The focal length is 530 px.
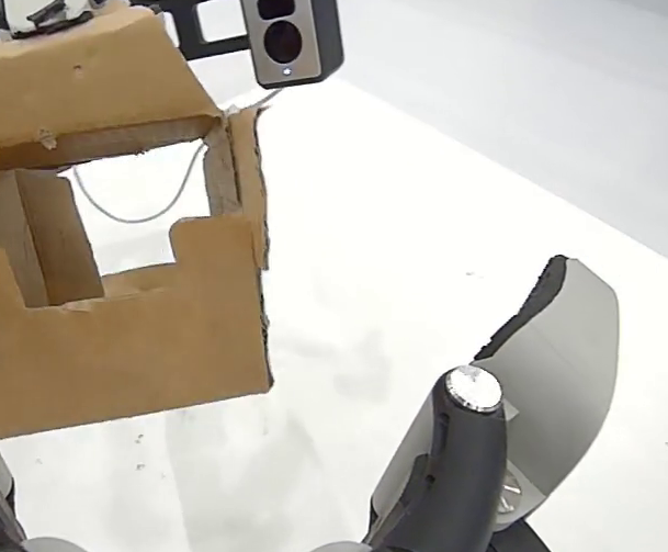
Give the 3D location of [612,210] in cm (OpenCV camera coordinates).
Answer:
(70.7, -16.5, 152.4)

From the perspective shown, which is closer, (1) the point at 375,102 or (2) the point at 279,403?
(2) the point at 279,403

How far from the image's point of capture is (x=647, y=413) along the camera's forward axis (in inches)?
15.82

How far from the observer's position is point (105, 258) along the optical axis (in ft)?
1.588

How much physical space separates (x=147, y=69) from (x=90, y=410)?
0.309 ft

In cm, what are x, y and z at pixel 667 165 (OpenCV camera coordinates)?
(91.5, -30.4, 164.0)

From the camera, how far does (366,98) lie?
2.176ft

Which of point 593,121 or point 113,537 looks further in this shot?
point 593,121

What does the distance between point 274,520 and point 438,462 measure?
30.1 cm

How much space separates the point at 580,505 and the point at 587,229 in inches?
9.66

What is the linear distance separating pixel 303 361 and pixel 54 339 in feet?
0.972

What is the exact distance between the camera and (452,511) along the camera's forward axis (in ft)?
0.237

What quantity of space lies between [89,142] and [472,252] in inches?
16.14

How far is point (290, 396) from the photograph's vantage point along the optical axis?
15.71 inches

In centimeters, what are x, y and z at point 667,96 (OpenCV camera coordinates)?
(105.8, -57.3, 186.7)

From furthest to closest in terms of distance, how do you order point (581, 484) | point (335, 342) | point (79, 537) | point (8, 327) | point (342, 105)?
point (342, 105), point (335, 342), point (581, 484), point (79, 537), point (8, 327)

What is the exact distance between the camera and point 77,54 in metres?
0.114

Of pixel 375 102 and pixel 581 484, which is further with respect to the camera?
pixel 375 102

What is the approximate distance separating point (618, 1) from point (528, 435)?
2767 millimetres

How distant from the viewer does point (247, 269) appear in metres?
0.140

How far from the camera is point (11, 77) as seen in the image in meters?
0.111

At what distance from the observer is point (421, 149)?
0.593 metres

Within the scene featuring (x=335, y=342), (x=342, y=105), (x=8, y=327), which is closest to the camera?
(x=8, y=327)
